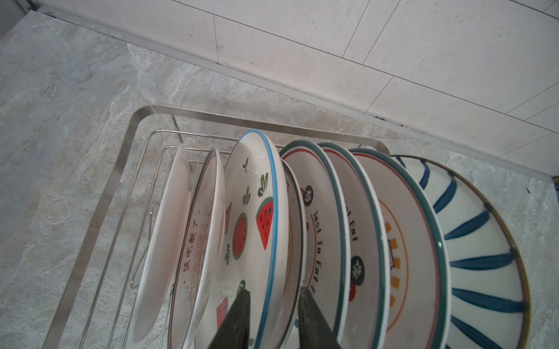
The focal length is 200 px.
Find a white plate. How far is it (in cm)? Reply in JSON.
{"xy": [327, 265], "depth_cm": 11.0}
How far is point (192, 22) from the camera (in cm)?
36.4
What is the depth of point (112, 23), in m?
0.408
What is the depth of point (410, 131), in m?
0.417
